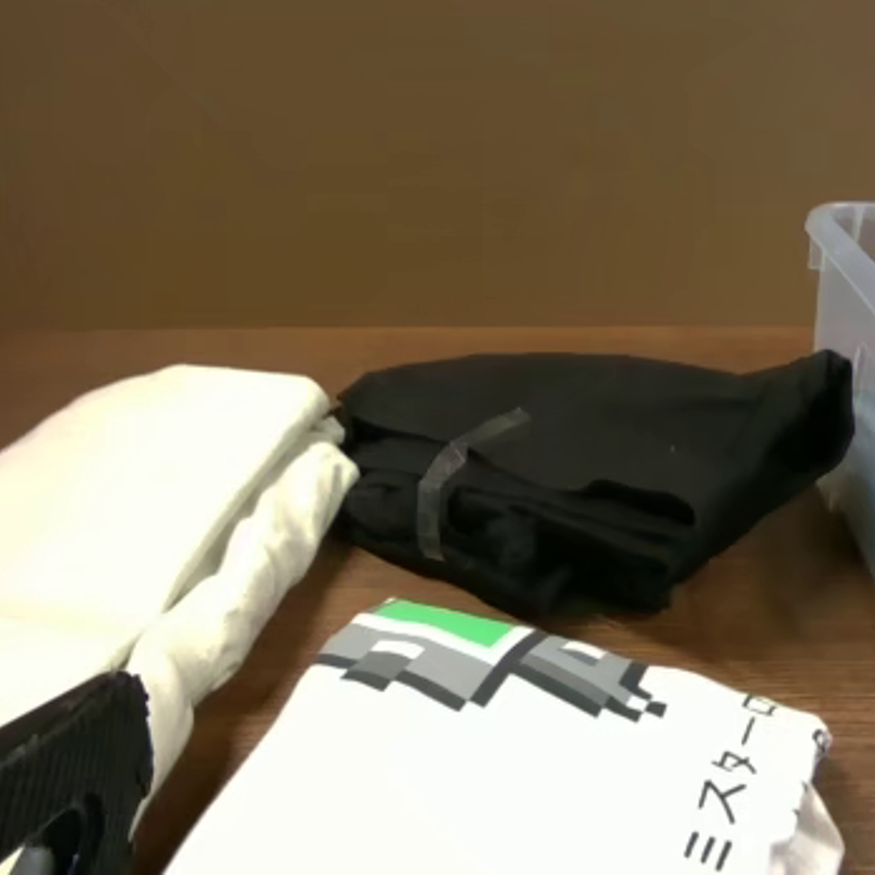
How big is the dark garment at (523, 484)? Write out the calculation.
Actual size ≈ 21.0 cm
Opposite edges: (356, 486), (811, 483)
Size in the image = sqrt((811 - 356)^2 + (486 - 483)^2) = 455 px
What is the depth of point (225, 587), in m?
0.312
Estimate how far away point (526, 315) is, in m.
0.620
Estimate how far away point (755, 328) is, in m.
0.623
